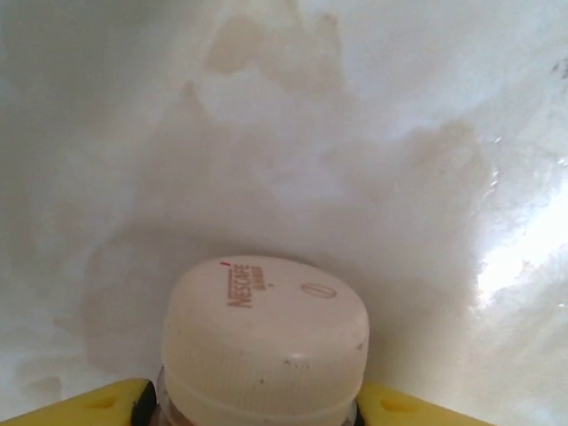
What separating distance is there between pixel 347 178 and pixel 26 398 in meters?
0.102

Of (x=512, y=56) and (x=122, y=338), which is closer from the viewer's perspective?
(x=512, y=56)

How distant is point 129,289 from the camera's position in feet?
0.315

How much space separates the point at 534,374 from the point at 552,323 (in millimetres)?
12

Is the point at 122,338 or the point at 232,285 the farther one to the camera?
the point at 122,338

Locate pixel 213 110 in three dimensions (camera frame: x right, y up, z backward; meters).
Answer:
(-0.012, 0.017, -0.079)

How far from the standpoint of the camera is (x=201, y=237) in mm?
89

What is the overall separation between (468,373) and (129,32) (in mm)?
89

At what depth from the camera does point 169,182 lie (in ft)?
0.280

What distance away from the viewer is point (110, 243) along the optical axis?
0.092 meters

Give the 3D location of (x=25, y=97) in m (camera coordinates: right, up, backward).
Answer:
(-0.048, 0.022, -0.083)

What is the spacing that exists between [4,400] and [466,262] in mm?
120

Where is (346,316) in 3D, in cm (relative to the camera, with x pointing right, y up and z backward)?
(1.0, -1.6, -7.2)

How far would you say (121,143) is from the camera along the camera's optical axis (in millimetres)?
84

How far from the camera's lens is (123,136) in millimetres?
83

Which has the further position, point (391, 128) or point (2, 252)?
point (2, 252)

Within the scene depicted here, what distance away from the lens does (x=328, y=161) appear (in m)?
0.080

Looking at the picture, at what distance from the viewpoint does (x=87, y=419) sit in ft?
0.227

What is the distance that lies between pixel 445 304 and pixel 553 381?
0.026 m

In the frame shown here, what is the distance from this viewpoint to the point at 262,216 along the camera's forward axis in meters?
0.085

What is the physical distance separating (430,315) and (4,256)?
0.091 m
